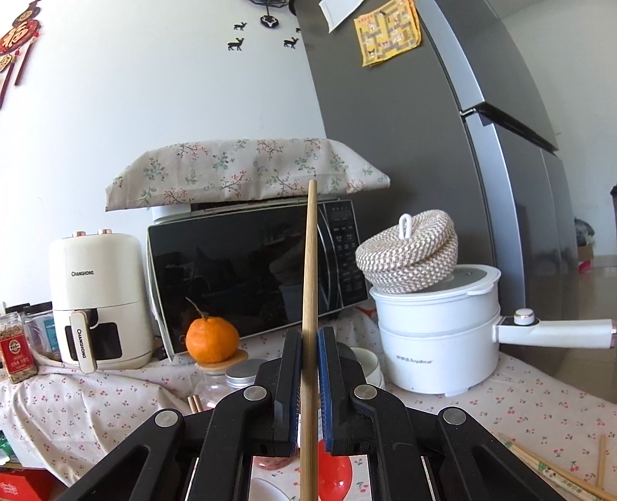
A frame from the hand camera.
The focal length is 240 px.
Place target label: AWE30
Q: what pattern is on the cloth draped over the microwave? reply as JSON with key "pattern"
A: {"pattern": "floral"}
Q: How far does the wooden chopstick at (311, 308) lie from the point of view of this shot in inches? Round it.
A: 5in.
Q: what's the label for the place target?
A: The place target label is AWE30.
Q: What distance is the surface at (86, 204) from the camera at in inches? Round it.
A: 25in.
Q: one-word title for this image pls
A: Kitchen
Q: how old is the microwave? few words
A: Can't tell from the photo
